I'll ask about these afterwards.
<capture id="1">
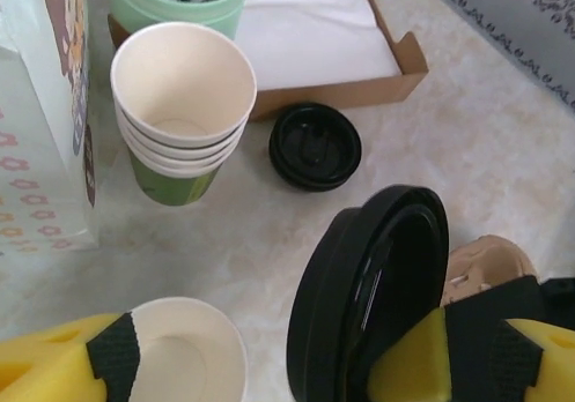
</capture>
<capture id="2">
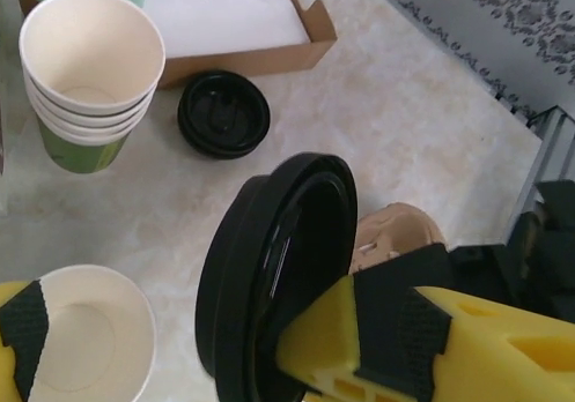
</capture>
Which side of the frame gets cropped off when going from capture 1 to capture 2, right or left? left
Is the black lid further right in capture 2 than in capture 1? no
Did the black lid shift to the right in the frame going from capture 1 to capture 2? no
